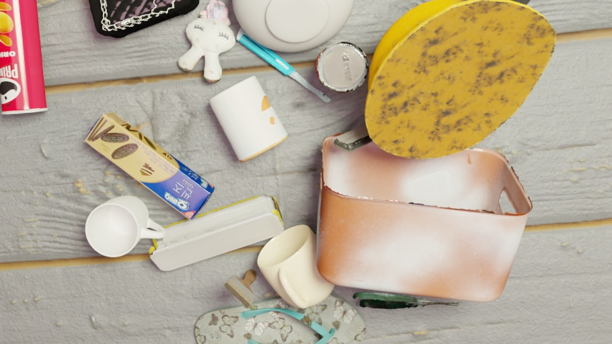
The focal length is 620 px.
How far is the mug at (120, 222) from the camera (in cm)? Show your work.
Opposite edges: (86, 239), (148, 211)
True size across the line of sight ~ 10.4 cm
Size in pixels = sqrt((148 - 86)**2 + (239 - 211)**2) = 68 px
Distance = focal length * true size / size in pixels = 620 * 10.4 / 68 = 94.8 cm
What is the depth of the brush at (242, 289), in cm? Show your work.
Opposite edges: (249, 269), (249, 308)
True size across the line of sight ~ 5.7 cm
Size in pixels = 308 - 269 = 39 px
Distance = focal length * true size / size in pixels = 620 * 5.7 / 39 = 90.6 cm
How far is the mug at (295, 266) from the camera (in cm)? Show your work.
Opposite edges: (282, 231), (310, 307)
True size across the line of sight ~ 11.9 cm
Size in pixels = sqrt((310 - 282)**2 + (307 - 231)**2) = 81 px
Distance = focal length * true size / size in pixels = 620 * 11.9 / 81 = 91.1 cm
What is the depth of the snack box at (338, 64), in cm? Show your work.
Opposite edges: (315, 67), (368, 67)
True size across the line of sight ~ 7.5 cm
Size in pixels = 368 - 315 = 53 px
Distance = focal length * true size / size in pixels = 620 * 7.5 / 53 = 87.7 cm
